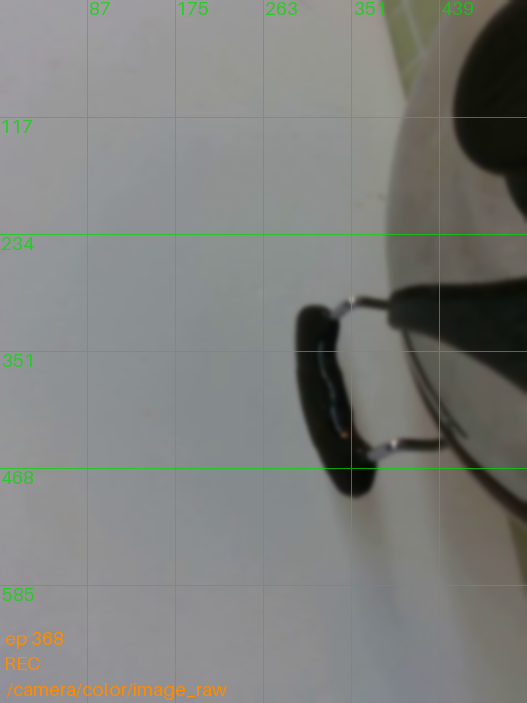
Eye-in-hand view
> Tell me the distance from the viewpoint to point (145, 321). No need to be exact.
319 millimetres.
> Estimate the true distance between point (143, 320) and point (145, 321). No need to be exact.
1 millimetre.
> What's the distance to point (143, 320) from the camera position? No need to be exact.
319 millimetres.
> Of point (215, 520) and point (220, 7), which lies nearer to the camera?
Point (215, 520).
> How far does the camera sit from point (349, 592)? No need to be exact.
336 millimetres.
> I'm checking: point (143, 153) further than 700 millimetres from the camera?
No.
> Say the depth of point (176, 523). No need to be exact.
298 millimetres.
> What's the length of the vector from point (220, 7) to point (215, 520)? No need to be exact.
310 millimetres.
